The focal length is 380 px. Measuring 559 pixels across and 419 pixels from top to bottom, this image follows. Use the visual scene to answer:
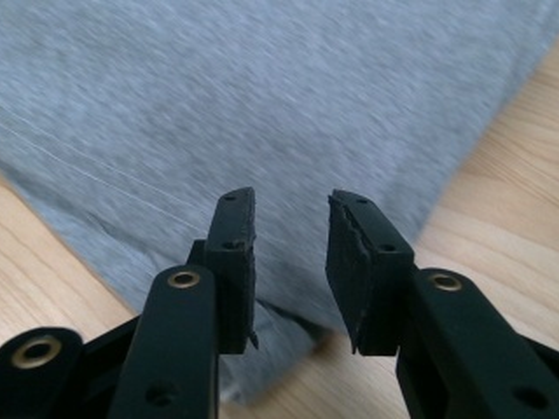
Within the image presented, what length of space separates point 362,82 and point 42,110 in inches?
4.11

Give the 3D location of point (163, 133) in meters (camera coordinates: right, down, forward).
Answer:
(-0.037, -0.024, 0.118)

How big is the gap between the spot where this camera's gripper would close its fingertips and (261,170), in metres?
0.021

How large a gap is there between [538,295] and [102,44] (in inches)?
6.95

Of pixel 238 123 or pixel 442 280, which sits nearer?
pixel 442 280

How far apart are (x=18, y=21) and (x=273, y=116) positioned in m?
0.106

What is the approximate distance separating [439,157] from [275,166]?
0.155 ft

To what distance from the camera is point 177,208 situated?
0.111 meters

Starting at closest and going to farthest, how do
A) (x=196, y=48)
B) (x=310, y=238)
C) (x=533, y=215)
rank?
(x=310, y=238) → (x=196, y=48) → (x=533, y=215)

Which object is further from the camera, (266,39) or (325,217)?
(266,39)

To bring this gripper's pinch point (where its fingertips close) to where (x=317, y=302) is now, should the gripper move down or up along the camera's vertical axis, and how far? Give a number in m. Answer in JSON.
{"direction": "down", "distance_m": 0.018}

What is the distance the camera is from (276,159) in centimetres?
11.6

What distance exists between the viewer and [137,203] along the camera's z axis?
0.368ft

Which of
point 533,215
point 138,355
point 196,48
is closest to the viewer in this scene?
point 138,355

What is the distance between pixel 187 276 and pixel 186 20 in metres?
0.107

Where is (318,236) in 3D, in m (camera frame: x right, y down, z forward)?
(0.011, 0.008, 0.107)

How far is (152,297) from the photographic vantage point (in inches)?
2.53

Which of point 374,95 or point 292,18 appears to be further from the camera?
point 292,18

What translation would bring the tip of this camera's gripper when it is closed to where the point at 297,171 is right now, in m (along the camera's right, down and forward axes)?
(0.002, -0.018, 0.002)

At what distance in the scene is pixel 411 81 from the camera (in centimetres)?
12.0

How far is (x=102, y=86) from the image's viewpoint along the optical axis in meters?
0.123

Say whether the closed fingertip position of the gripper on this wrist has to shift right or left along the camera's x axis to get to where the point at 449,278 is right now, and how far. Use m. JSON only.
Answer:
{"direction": "right", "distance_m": 0.028}

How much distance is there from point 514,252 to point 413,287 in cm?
9.7

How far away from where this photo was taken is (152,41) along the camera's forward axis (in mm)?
128

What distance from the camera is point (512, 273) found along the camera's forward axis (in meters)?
0.140

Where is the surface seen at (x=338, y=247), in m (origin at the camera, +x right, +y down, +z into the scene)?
(0.013, 0.009, 0.087)

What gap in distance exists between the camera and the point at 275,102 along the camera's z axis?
0.399 ft
